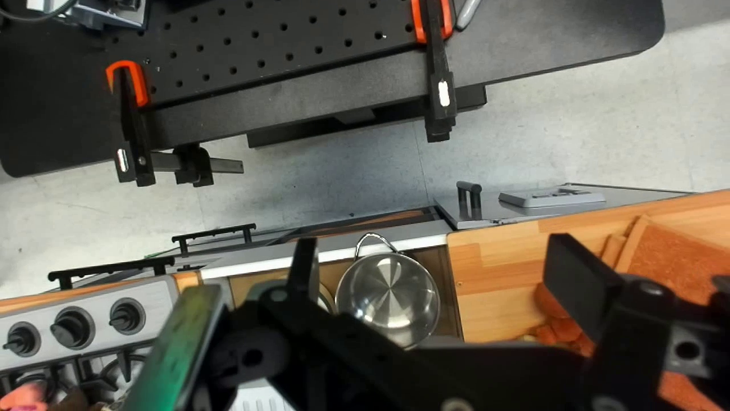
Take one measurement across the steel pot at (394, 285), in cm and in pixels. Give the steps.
Real size: about 12.9 cm
Opposite edges: (348, 268), (438, 318)
Apparent size = sqrt((438 - 348)^2 + (318 - 268)^2) = 103 px
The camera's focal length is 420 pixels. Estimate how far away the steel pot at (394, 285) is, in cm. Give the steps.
Depth = focal length * real size / apparent size = 420 * 12.9 / 103 = 52.6 cm
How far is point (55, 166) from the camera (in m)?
0.411
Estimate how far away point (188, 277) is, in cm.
55.1
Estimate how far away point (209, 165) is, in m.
0.474
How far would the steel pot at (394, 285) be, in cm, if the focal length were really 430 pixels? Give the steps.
Depth = focal length * real size / apparent size = 430 * 12.9 / 103 = 53.9 cm
